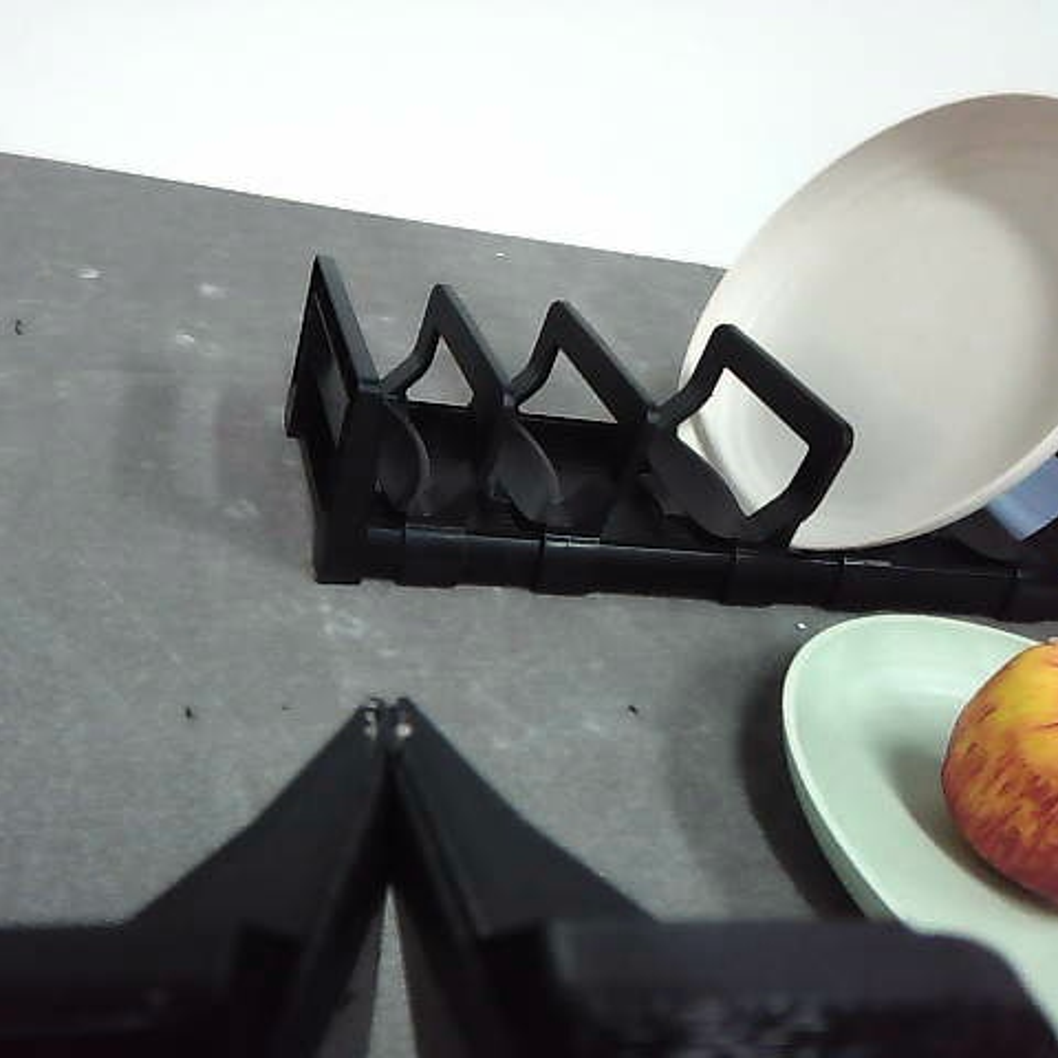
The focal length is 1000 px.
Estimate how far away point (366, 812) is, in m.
0.10
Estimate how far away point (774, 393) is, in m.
0.41
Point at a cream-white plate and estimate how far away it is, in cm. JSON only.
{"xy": [913, 333], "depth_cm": 42.0}
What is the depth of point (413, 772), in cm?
10.6
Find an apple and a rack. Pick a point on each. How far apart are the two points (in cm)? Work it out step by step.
Apple: pixel (1021, 768), depth ≈ 27.4 cm
Rack: pixel (549, 483), depth ≈ 39.4 cm
Difference in the image plane ≈ 13.7 cm
Depth difference = 39.4 − 27.4 = 12.0 cm
Distance = √(difference in the image plane² + depth difference²) = √(13.7² + 12.0²) = 18.2 cm
